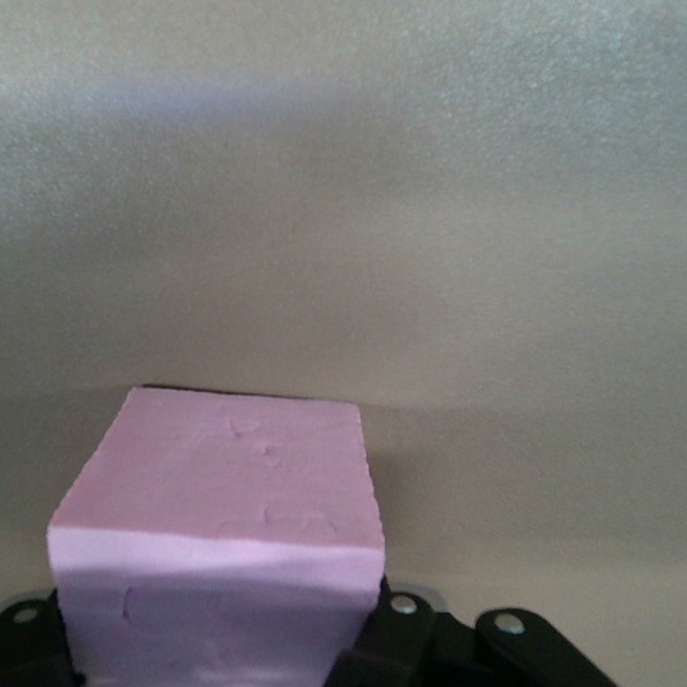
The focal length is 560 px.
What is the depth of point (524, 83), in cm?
11.8
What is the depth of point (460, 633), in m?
0.110
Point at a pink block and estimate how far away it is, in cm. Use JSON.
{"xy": [218, 557], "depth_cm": 9.7}
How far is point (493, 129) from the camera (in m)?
0.123
